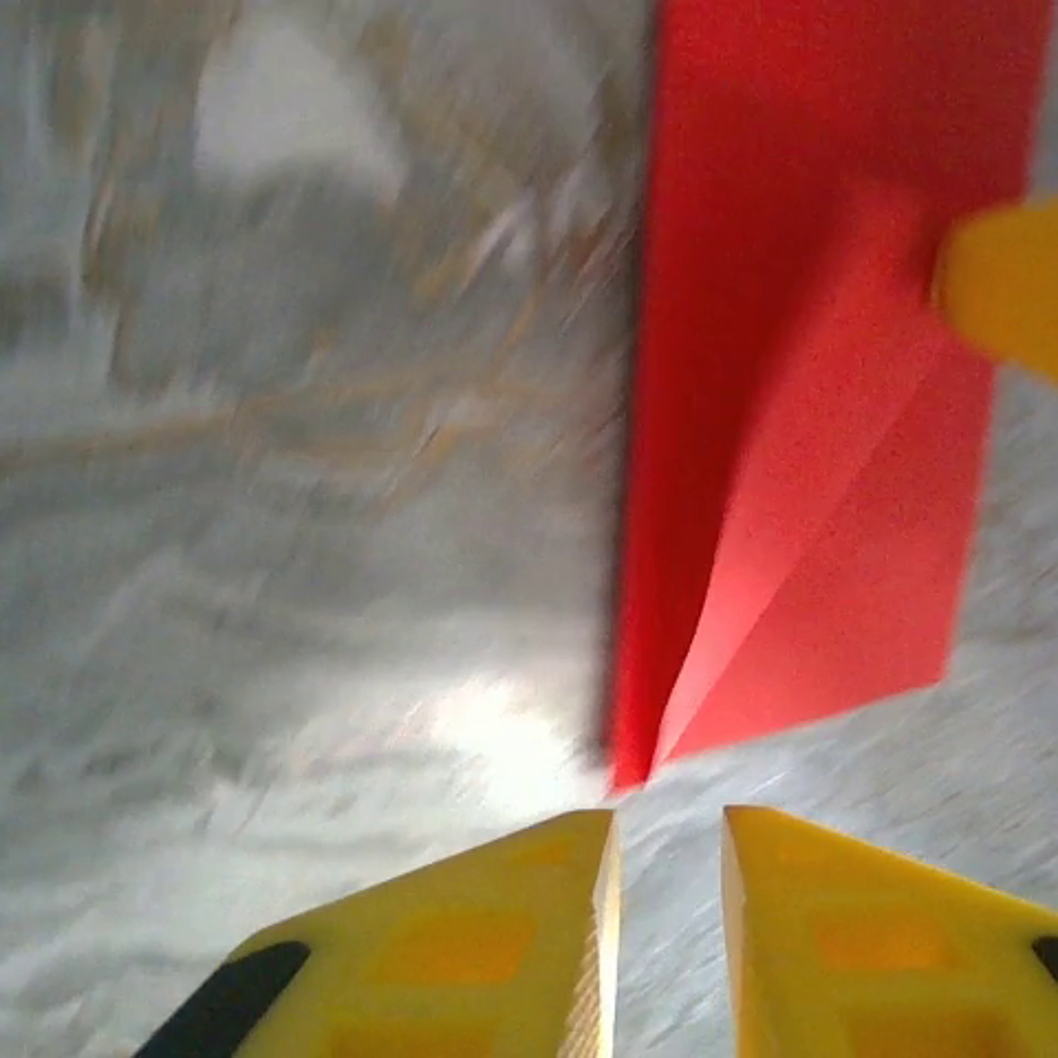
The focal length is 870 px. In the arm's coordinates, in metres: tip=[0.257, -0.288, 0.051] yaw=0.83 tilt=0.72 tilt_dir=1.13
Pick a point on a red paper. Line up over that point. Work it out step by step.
Red paper: pixel (792, 347)
Where the gripper would land: (489, 725)
Gap right in the image: about 0.057 m
Gap up in the image: about 0.051 m
Image right, in the arm's axes = (cos(yaw), sin(yaw)) = (cos(0.83), sin(0.83)) = (0.675, 0.738)
Image up, in the arm's axes = (-sin(yaw), cos(yaw)) = (-0.738, 0.675)
Move = gap right * image right + gap up * image up = 0.057 * (0.675, 0.738) + 0.051 * (-0.738, 0.675) = (0.001, 0.076) m
Target = tip + move = (0.257, -0.288) + (0.001, 0.076) = (0.258, -0.212) m
Distance to move = sqrt(0.001^2 + 0.076^2) = 0.076 m
Already lined up (within 0.02 m)? 0.076 >= 0.02, so no
